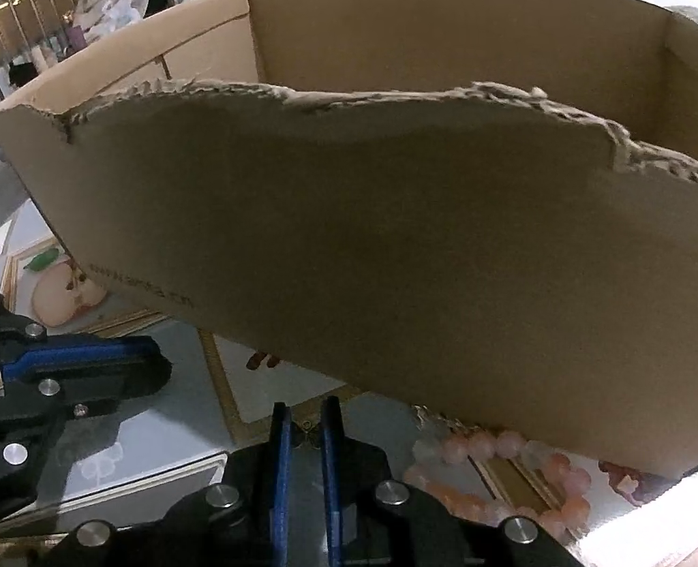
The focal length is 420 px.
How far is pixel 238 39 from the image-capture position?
264 mm

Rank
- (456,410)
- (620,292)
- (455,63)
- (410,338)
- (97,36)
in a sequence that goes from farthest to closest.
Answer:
(97,36) > (455,63) > (456,410) > (410,338) > (620,292)

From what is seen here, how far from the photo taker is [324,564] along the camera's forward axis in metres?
0.105

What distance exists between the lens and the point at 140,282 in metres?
0.161

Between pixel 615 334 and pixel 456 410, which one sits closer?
pixel 615 334

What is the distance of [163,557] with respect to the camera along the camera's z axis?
0.054 metres

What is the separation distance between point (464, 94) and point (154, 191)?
0.087m

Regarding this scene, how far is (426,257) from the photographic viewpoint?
85 millimetres

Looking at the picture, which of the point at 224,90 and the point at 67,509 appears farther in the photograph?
the point at 67,509

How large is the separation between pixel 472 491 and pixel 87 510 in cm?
13.7

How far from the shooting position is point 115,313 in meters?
0.185

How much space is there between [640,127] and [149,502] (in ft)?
1.084

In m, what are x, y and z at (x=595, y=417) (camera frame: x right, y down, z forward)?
(0.071, 0.036, 0.100)

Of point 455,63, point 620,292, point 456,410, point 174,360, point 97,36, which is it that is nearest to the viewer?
point 620,292

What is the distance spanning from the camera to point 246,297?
131mm

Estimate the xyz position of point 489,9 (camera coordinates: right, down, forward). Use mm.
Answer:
(92, -171, 210)

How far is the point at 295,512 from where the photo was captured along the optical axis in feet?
0.384

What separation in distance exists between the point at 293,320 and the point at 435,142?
8.0cm

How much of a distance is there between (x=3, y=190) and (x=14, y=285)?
194.5cm

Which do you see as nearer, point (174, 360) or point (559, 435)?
point (559, 435)

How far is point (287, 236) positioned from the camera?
0.099m

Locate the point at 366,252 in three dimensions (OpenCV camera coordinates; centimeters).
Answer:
(0.4, -0.7, 9.2)
